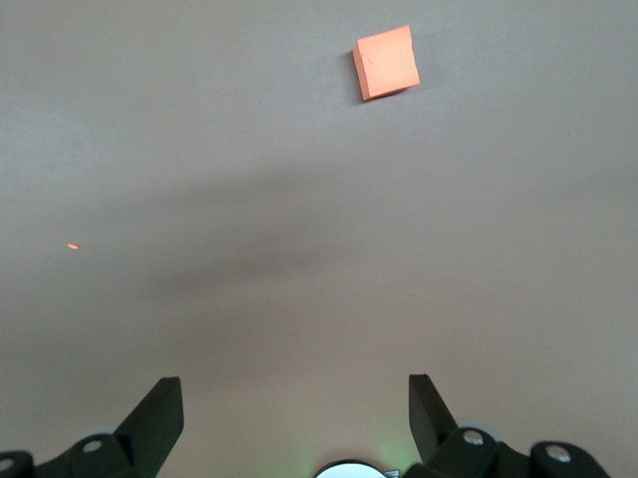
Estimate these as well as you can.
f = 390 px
Locate an orange block and estimate the distance from the camera (cm). Format: JSON
=> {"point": [386, 62], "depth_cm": 44.1}
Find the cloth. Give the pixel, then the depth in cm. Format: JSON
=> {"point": null, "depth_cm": null}
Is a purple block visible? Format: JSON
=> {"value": false}
